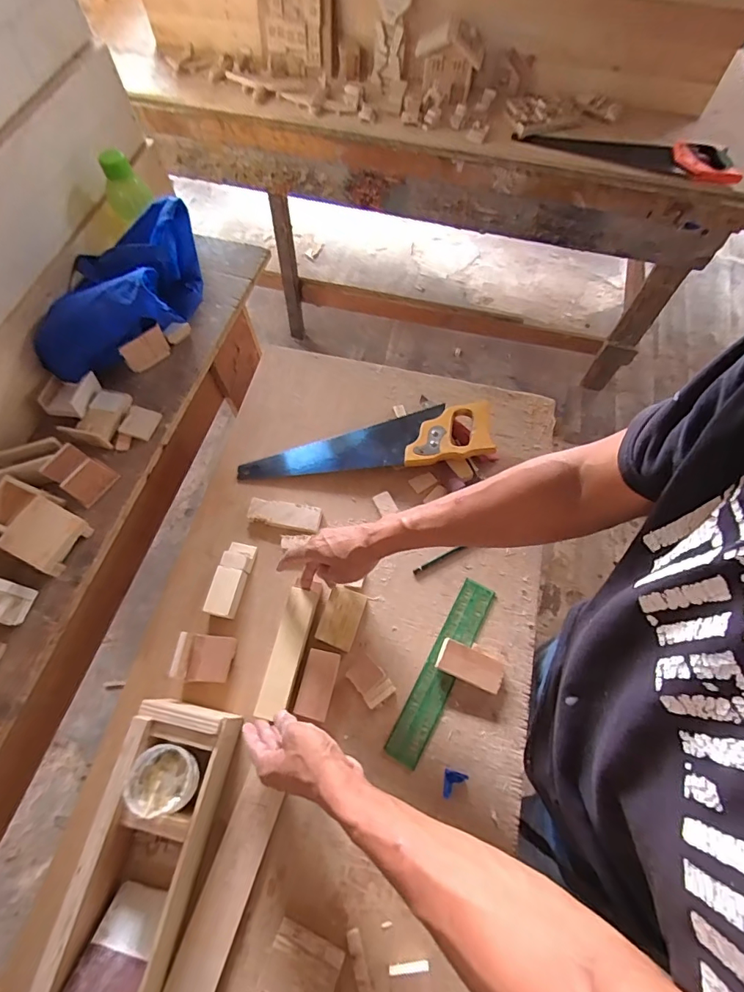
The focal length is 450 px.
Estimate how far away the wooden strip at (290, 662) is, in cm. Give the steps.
Edges: (305, 590), (267, 721)
Physical size ≈ 17.8 cm
Apparent size = √((305 − 267)² + (721 − 590)²) = 136 px
Depth = focal length × physical size ÷ apparent size = 450 × 17.8 ÷ 136 = 58.9 cm
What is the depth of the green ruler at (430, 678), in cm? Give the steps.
Edges: (483, 586), (397, 762)
Physical size ≈ 26.6 cm
Apparent size = √((483 − 397)² + (762 − 586)²) = 196 px
Depth = focal length × physical size ÷ apparent size = 450 × 26.6 ÷ 196 = 61.1 cm
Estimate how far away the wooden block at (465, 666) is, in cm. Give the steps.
Edges: (439, 650), (503, 679)
Physical size ≈ 9.3 cm
Apparent size = √((503 − 439)² + (679 − 650)²) = 70 px
Depth = focal length × physical size ÷ apparent size = 450 × 9.3 ÷ 70 = 59.8 cm
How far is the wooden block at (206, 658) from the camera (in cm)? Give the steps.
Edges: (172, 658), (234, 658)
Physical size ≈ 8.1 cm
Apparent size = 234 − 172 = 62 px
Depth = focal length × physical size ÷ apparent size = 450 × 8.1 ÷ 62 = 58.8 cm
